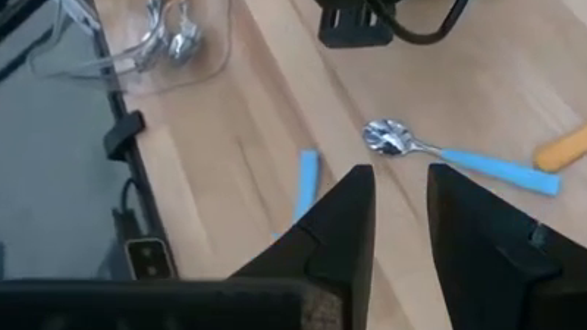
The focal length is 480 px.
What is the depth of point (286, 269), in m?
0.06
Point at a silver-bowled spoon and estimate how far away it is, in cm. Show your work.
Position in the image: (391, 141)
Opposite edges: (363, 131), (559, 180)
Size in pixels = √((559 − 363)² + (180 − 131)²) = 202 px
Real size ≈ 15.6 cm
Depth = focal length × real size / size in pixels = 480 × 15.6 / 202 = 37.1 cm
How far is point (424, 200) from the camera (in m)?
0.38
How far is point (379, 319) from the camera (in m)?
0.37
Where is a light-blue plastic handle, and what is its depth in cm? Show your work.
Position in the image: (537, 181)
Opposite edges: (440, 152), (560, 187)
Size in pixels = √((560 − 440)² + (187 − 152)²) = 125 px
Real size ≈ 9.0 cm
Depth = focal length × real size / size in pixels = 480 × 9.0 / 125 = 34.6 cm
